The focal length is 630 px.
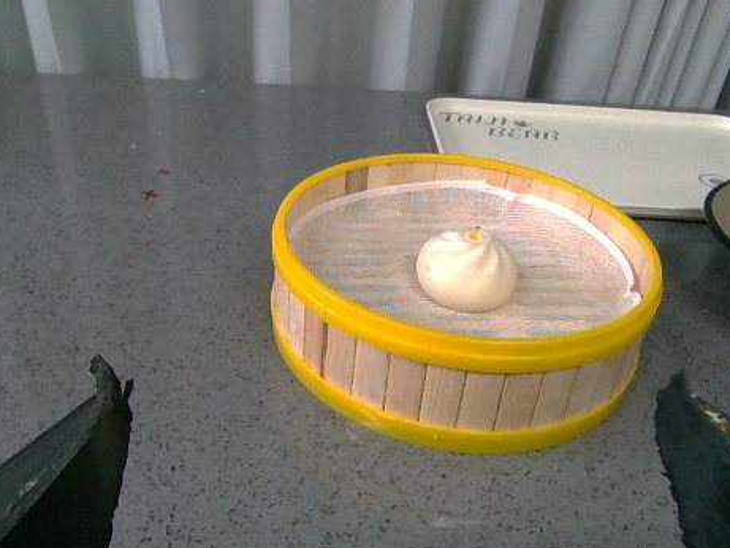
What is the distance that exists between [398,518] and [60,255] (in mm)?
297

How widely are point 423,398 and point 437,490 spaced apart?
1.62 inches

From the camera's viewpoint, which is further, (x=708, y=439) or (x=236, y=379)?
(x=236, y=379)

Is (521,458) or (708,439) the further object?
(521,458)

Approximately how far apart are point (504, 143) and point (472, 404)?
456 mm

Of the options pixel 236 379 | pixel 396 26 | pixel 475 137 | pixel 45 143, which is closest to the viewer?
pixel 236 379

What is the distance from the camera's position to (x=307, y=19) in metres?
0.77

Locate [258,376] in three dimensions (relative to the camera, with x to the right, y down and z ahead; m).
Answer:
(-0.058, 0.055, 0.340)

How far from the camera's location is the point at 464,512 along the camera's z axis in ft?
0.91

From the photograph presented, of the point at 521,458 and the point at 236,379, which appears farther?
the point at 236,379

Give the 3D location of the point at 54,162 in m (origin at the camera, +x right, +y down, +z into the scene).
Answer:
(-0.281, -0.101, 0.555)

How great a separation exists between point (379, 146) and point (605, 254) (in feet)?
1.00

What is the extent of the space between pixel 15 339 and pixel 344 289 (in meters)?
0.19

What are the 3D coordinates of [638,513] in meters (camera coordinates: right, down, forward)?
(0.121, 0.107, 0.286)

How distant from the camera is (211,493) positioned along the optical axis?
0.898 feet

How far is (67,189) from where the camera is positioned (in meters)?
0.51

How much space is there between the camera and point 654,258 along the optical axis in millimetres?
353

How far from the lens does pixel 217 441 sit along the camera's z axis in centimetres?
29.9

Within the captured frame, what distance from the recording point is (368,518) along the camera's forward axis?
10.65 inches

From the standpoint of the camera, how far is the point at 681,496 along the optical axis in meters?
0.10

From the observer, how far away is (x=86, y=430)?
0.268ft

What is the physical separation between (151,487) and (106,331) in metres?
0.12

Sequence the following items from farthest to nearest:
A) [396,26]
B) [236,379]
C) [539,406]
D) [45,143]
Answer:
[396,26] → [45,143] → [236,379] → [539,406]
